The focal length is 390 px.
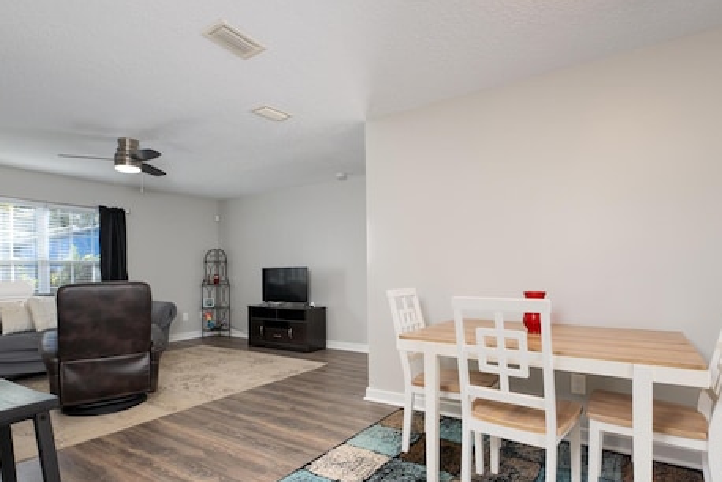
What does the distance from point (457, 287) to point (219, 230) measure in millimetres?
5288

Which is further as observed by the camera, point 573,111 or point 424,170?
point 424,170

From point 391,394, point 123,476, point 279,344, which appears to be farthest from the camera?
point 279,344

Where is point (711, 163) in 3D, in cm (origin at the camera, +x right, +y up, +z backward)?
(191, 41, -223)

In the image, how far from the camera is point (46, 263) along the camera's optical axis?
499 cm

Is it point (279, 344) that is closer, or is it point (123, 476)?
point (123, 476)

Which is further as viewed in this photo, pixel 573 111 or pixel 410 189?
pixel 410 189

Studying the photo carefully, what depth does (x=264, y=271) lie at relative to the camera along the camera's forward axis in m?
5.99

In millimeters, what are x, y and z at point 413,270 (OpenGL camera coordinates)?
(417, -246, -3131)

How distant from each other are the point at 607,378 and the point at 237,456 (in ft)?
7.58

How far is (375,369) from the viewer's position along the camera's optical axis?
3.21 metres

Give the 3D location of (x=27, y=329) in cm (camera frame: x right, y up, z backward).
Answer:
(-359, -97, -409)

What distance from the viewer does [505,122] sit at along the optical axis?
283 centimetres

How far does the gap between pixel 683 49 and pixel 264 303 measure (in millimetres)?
5259

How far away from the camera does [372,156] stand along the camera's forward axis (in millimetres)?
3410

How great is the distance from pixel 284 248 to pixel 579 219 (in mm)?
4478

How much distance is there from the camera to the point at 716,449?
1511mm

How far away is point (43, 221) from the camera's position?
497 centimetres

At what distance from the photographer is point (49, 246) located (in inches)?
198

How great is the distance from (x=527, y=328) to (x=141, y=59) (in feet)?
9.18

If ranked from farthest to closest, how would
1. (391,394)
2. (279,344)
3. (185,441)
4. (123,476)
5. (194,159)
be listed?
1. (279,344)
2. (194,159)
3. (391,394)
4. (185,441)
5. (123,476)

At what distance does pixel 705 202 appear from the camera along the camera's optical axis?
7.29 feet

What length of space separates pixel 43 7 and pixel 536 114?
2.82m
